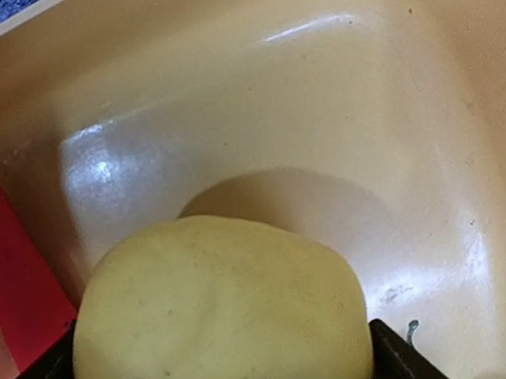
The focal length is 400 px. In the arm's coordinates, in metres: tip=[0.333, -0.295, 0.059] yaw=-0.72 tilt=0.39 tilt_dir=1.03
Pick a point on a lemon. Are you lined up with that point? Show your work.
Lemon: at (223, 318)
Where the gripper would land: (235, 288)
Offset right in the picture ≈ 0.000 m
Offset up in the picture ≈ 0.021 m (as if seen from straight overhead; perspective puts the point's pixel below the landing spot)
Picture right, in the arm's axes = (cos(yaw), sin(yaw)) = (cos(-0.72), sin(-0.72)) = (0.752, -0.659)
Picture up, in the arm's axes = (-sin(yaw), cos(yaw)) = (0.659, 0.752)
Move = offset right × picture right + offset up × picture up = 0.000 × (0.752, -0.659) + 0.021 × (0.659, 0.752) = (0.014, 0.016) m
Target = tip + move = (0.333, -0.295) + (0.014, 0.016) = (0.347, -0.279) m
Distance to move = √(0.014² + 0.016²) = 0.021 m
Lined up (within 0.02 m)? 0.021 ≥ 0.02, so no
